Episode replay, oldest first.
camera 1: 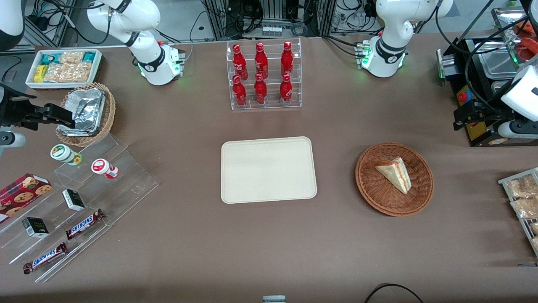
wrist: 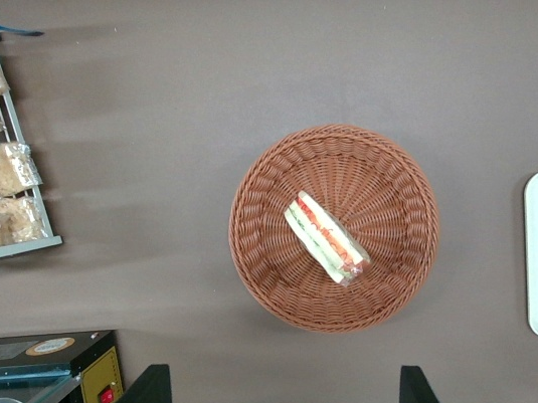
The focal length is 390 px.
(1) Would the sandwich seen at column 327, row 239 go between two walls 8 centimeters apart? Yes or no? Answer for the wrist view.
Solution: yes
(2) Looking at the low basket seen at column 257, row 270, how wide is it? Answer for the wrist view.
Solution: 29.3 centimeters
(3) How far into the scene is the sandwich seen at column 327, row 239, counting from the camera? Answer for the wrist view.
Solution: 50.2 centimeters
